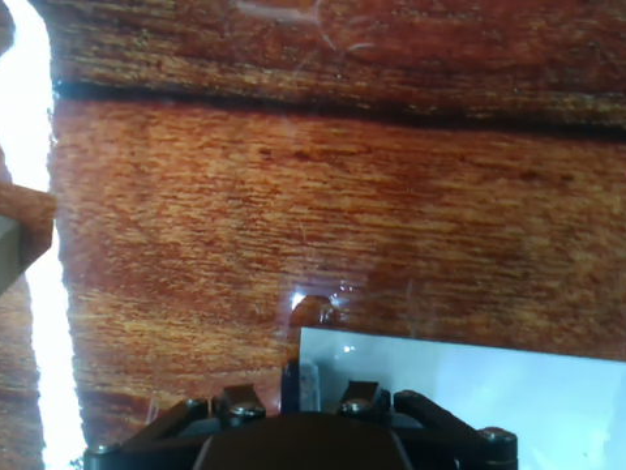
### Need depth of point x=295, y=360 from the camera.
26.0 cm

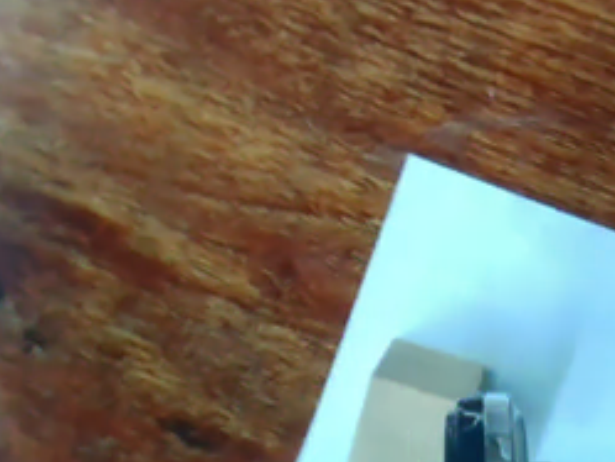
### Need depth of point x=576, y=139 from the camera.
30.5 cm

